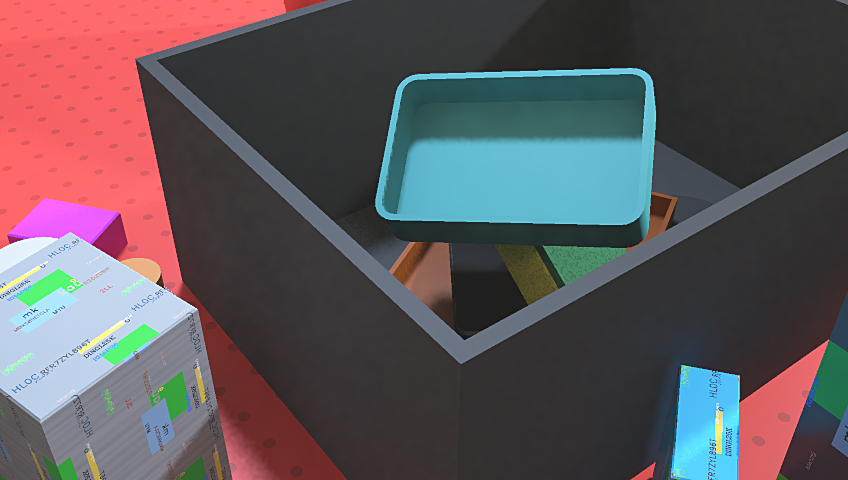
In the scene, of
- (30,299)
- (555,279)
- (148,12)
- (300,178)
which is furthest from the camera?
(148,12)

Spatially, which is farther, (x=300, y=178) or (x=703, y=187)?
(x=703, y=187)

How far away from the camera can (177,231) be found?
2.000 feet

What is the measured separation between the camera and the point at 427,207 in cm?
54.5

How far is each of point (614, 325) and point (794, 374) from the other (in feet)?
0.739

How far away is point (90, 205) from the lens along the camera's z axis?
71.6 cm

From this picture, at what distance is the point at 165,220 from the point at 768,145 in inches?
17.63

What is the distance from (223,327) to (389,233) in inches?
5.64

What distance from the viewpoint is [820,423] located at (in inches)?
18.71

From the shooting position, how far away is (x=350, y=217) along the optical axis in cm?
70.0

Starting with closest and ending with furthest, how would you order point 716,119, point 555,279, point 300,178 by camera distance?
point 555,279 < point 300,178 < point 716,119

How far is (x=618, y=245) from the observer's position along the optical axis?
0.503 m

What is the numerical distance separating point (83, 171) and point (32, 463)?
45.3 cm

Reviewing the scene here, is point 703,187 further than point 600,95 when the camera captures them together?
Yes

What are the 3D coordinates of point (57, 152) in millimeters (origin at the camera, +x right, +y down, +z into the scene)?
(-300, -72, 772)

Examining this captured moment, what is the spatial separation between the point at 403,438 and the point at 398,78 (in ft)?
1.015

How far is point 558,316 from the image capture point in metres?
0.381

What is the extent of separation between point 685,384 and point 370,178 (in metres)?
0.314

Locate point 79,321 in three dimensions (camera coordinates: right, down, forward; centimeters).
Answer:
(-12.5, 3.0, 34.3)

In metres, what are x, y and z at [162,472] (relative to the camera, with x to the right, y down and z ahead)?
(-0.102, 0.091, 0.370)

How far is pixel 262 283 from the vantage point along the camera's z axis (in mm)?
509

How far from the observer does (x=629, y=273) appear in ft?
1.309
